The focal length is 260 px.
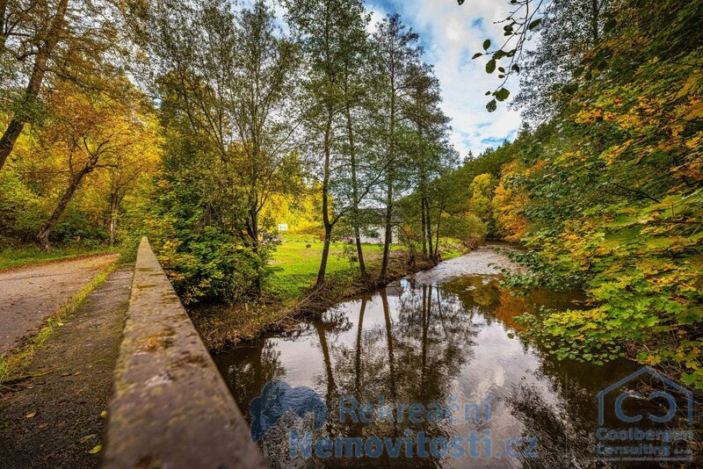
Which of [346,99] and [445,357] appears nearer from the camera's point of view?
[445,357]

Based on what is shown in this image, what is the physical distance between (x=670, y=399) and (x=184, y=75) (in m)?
13.9

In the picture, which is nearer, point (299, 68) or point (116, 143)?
point (299, 68)

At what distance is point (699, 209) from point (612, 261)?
1.79 metres

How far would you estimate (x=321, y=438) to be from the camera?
4.68 m

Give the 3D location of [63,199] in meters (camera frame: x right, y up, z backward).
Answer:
(-15.86, 1.91, -14.30)

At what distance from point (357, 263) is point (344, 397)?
1271 centimetres

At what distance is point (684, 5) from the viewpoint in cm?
289

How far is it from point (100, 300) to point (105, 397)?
4.16 metres

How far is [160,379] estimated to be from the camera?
0.79 m

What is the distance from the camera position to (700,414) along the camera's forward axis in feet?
13.2

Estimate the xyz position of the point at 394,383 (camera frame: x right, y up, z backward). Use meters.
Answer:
(1.02, -3.57, -6.22)

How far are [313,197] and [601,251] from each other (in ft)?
31.1

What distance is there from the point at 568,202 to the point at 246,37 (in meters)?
9.99

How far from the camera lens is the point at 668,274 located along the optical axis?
2936mm

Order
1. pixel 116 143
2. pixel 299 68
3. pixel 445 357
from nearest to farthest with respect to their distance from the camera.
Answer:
pixel 445 357, pixel 299 68, pixel 116 143

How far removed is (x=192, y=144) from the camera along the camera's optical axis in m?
8.39

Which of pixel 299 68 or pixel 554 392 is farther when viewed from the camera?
pixel 299 68

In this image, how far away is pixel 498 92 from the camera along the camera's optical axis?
2104 millimetres

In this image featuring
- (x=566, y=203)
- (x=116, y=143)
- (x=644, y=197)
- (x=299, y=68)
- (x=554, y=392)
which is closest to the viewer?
(x=644, y=197)

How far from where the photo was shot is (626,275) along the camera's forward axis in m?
3.37

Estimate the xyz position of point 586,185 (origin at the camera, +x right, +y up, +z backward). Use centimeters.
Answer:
(394, 82, -436)

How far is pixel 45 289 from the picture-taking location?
7219 millimetres
